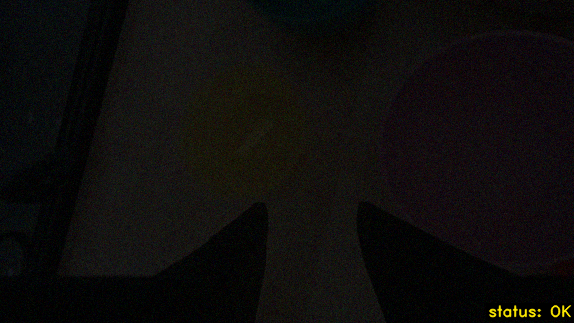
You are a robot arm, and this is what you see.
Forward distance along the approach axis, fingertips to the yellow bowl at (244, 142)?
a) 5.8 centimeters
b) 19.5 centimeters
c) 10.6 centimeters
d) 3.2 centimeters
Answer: b)
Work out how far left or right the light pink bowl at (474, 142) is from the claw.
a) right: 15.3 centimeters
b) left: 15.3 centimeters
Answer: a)
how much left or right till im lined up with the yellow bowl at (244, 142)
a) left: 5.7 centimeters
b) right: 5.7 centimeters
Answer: a)
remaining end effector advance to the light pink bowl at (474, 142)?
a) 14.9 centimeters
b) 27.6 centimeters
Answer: a)
